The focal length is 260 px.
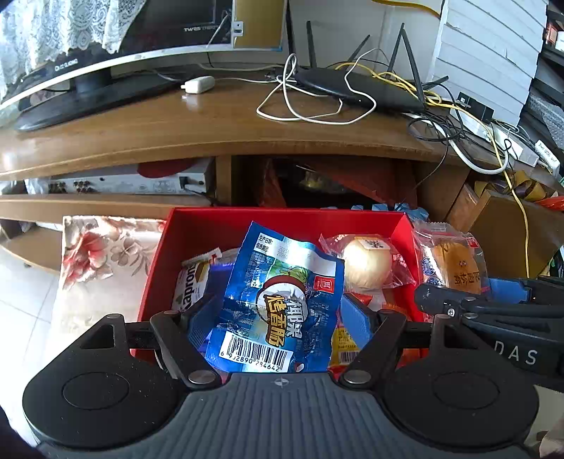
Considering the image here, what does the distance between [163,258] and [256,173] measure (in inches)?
7.94

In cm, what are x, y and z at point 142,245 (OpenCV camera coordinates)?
(-18.7, 1.1, 32.2)

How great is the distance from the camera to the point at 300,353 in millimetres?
131

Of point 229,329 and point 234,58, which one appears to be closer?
point 229,329

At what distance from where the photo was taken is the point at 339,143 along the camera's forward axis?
0.29 metres

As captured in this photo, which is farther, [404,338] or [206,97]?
[206,97]

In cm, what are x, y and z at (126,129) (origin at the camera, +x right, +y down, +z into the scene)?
(-21.4, -14.9, 29.4)

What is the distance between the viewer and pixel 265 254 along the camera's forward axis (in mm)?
155

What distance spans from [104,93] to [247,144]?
0.41 meters

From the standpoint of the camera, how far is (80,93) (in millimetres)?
436

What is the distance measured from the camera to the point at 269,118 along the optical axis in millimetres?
321

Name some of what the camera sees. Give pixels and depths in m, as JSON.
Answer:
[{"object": "open red box", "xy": [225, 226], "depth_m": 0.297}, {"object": "wooden TV stand", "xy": [211, 127], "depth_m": 0.295}, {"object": "pale round pastry", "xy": [366, 265], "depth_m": 0.264}, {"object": "monitor", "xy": [88, 59], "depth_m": 0.325}, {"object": "blue sausage packet", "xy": [278, 303], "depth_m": 0.139}, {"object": "white wafer pack", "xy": [192, 282], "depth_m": 0.256}]

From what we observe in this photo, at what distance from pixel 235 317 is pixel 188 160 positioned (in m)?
0.28

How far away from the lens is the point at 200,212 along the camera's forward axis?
282 millimetres

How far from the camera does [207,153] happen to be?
0.895ft

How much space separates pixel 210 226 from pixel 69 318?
8.52 inches

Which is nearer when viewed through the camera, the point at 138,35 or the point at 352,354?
the point at 352,354

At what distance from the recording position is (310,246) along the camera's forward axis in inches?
6.35
